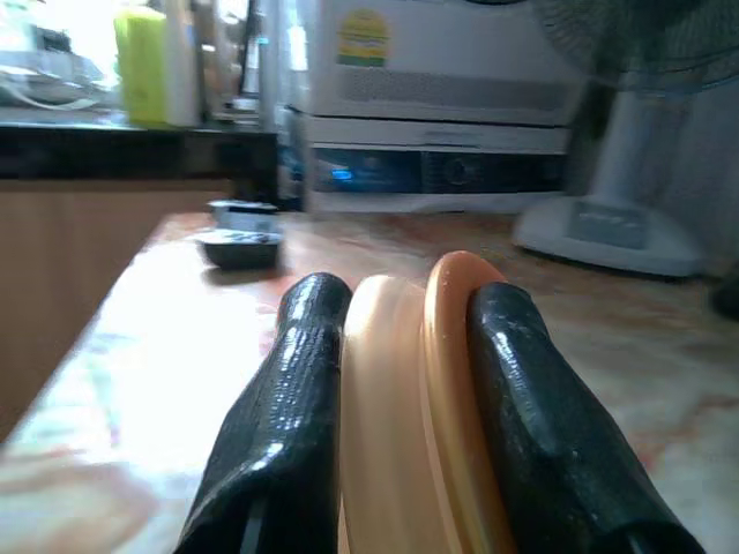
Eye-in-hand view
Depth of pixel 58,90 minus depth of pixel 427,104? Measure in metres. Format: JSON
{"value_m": 0.235}

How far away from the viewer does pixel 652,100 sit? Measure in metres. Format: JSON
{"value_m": 0.583}

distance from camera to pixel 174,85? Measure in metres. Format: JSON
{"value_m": 0.856}

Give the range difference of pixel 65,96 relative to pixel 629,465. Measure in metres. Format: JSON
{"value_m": 0.997}

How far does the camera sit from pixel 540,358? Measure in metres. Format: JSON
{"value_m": 0.070}

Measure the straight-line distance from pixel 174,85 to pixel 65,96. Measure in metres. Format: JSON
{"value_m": 0.394}

